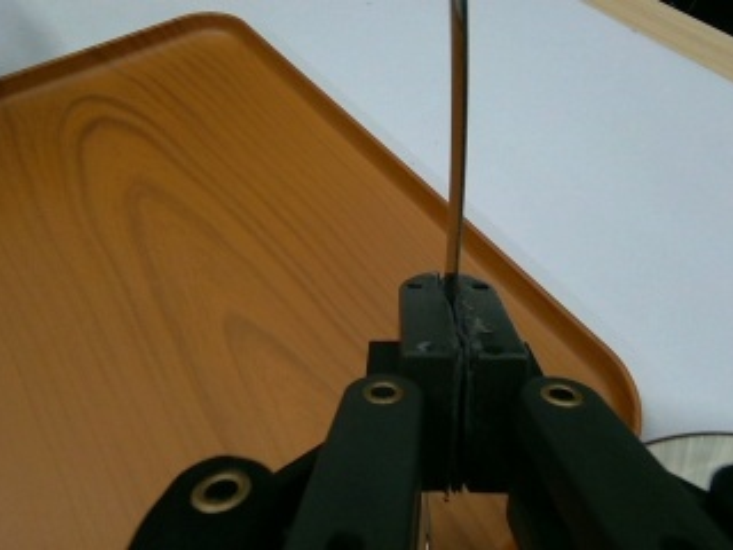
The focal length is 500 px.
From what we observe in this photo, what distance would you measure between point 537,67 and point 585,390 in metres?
0.321

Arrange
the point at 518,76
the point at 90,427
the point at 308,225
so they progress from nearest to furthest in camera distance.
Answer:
the point at 90,427 → the point at 308,225 → the point at 518,76

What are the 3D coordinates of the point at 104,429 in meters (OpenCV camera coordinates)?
(-0.104, 0.062, 0.203)

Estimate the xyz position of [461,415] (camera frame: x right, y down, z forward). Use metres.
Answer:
(0.015, 0.023, 0.079)

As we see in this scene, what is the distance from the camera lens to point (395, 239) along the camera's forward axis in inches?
9.88

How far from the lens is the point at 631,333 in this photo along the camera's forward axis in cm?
22.0

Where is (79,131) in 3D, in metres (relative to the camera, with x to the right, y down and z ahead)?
(-0.172, -0.086, 0.306)

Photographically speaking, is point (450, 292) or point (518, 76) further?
point (518, 76)

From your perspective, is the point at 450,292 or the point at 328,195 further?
the point at 328,195

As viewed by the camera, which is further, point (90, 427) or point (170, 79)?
point (170, 79)

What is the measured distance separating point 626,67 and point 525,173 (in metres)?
0.135

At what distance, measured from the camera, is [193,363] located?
21.8 centimetres

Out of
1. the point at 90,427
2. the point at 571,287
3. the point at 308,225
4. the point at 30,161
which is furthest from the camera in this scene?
the point at 30,161

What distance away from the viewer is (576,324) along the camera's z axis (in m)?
0.210

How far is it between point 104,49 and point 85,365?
229mm

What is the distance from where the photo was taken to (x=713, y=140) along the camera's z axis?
29.1 centimetres

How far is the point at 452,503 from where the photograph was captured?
0.593 ft

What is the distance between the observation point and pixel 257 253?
0.250 meters

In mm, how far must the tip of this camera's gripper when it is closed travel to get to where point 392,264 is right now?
131

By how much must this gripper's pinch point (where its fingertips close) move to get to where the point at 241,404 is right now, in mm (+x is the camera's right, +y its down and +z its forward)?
(-66, 46, 95)

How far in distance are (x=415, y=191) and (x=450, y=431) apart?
197 millimetres

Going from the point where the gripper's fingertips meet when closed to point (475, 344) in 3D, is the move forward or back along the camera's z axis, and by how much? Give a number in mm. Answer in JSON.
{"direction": "back", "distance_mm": 31}

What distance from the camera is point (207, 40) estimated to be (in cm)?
35.7

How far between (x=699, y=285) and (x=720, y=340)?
0.030 m

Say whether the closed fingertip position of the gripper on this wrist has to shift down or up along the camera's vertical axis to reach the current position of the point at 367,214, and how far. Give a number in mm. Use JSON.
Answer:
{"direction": "up", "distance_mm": 38}

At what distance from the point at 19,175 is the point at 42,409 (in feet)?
0.486

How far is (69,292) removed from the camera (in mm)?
241
